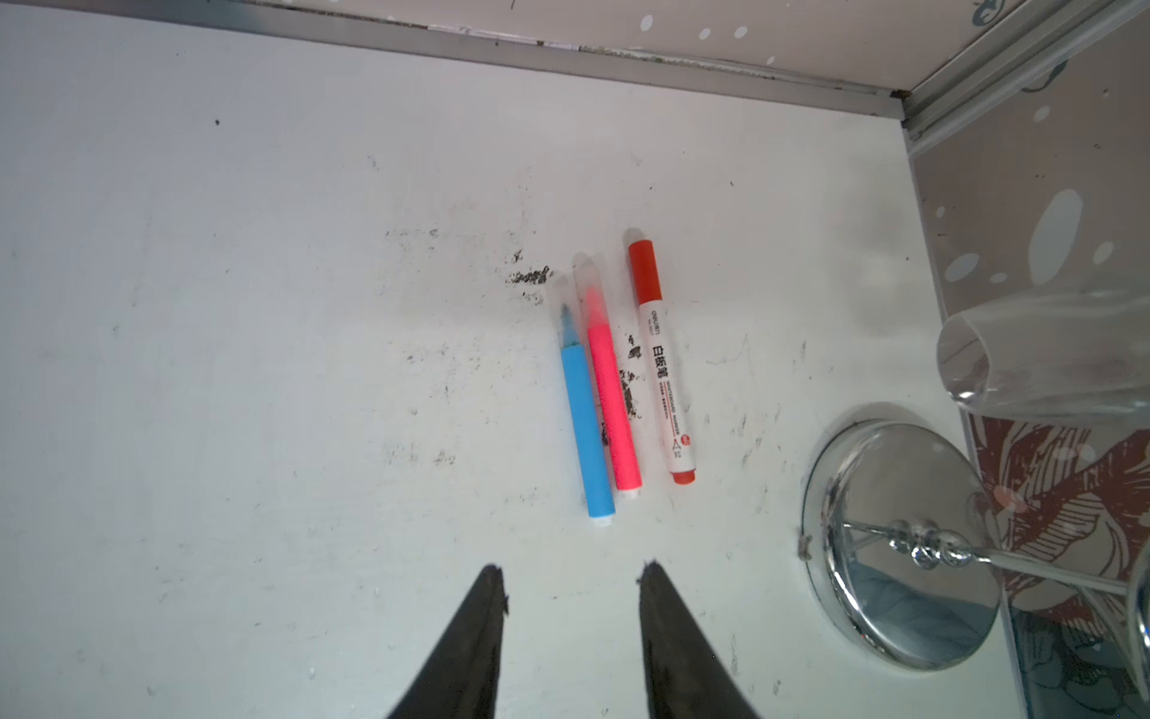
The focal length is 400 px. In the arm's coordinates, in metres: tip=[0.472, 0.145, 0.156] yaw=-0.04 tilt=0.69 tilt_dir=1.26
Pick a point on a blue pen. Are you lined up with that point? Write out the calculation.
Blue pen: pixel (581, 395)
Going straight down, the gripper lands at: (516, 498)
Gap right in the picture ~ 0.036 m
Gap up in the picture ~ 0.054 m
Picture right, in the arm's axes = (cos(yaw), sin(yaw)) = (cos(-0.04), sin(-0.04)) = (0.999, -0.040)
Picture up, in the arm's axes = (-sin(yaw), cos(yaw)) = (0.040, 0.999)
Move = gap right * picture right + gap up * picture up = 0.036 * (0.999, -0.040) + 0.054 * (0.040, 0.999) = (0.038, 0.053) m
Goal = tip + move = (0.472, 0.145) + (0.038, 0.053) = (0.510, 0.198) m
Distance to move = sqrt(0.038**2 + 0.053**2) = 0.065 m
Lined up (within 0.02 m)? 0.065 >= 0.02, so no
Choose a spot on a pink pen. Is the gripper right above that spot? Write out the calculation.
Pink pen: pixel (629, 480)
Going straight down, the gripper lands at: (516, 498)
Gap right in the picture ~ 0.064 m
Gap up in the picture ~ 0.010 m
Picture right, in the arm's axes = (cos(yaw), sin(yaw)) = (cos(-0.04), sin(-0.04)) = (0.999, -0.040)
Picture up, in the arm's axes = (-sin(yaw), cos(yaw)) = (0.040, 0.999)
Move = gap right * picture right + gap up * picture up = 0.064 * (0.999, -0.040) + 0.010 * (0.040, 0.999) = (0.064, 0.007) m
Goal = tip + move = (0.472, 0.145) + (0.064, 0.007) = (0.536, 0.152) m
Distance to move = sqrt(0.064**2 + 0.007**2) = 0.064 m
Lined up (within 0.02 m)? 0.064 >= 0.02, so no
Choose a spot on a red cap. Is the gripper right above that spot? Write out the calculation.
Red cap: pixel (644, 273)
Going straight down, the gripper lands at: (516, 498)
Gap right in the picture ~ 0.078 m
Gap up in the picture ~ 0.128 m
Picture right, in the arm's axes = (cos(yaw), sin(yaw)) = (cos(-0.04), sin(-0.04)) = (0.999, -0.040)
Picture up, in the arm's axes = (-sin(yaw), cos(yaw)) = (0.040, 0.999)
Move = gap right * picture right + gap up * picture up = 0.078 * (0.999, -0.040) + 0.128 * (0.040, 0.999) = (0.083, 0.125) m
Goal = tip + move = (0.472, 0.145) + (0.083, 0.125) = (0.555, 0.270) m
Distance to move = sqrt(0.083**2 + 0.125**2) = 0.150 m
Lined up (within 0.02 m)? 0.150 >= 0.02, so no
